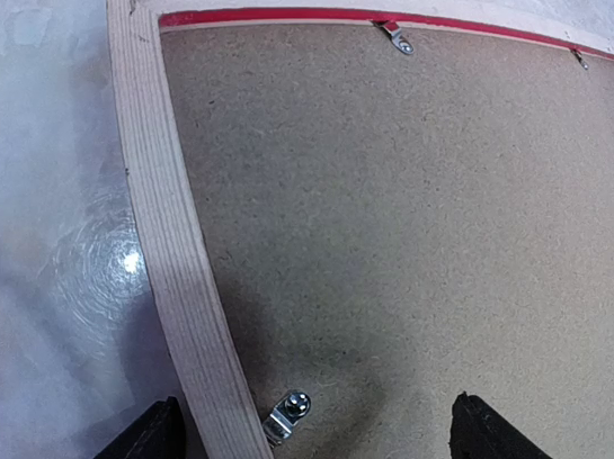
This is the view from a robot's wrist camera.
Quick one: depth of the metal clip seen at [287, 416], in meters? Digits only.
0.098
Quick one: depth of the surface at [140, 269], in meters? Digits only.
0.102
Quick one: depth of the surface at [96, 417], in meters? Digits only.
0.089
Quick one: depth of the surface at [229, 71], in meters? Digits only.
0.111
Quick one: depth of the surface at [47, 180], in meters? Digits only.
0.096
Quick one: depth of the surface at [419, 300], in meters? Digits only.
0.119
